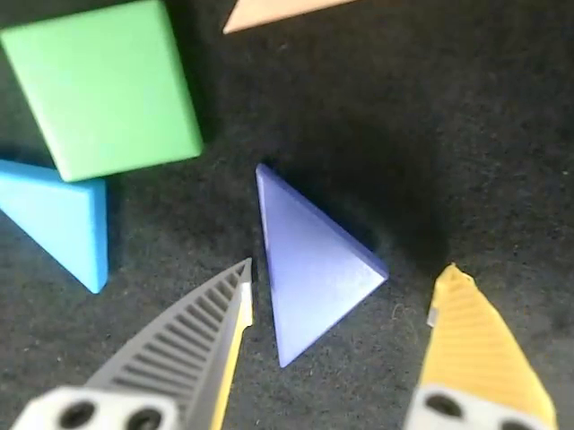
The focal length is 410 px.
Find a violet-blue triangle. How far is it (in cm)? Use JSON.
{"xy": [309, 263], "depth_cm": 12.0}
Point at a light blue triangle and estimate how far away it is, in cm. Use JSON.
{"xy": [58, 219], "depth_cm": 11.2}
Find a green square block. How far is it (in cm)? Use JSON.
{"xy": [103, 85], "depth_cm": 9.8}
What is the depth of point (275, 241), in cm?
11.7
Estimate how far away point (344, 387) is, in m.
0.156
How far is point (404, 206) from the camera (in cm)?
12.3
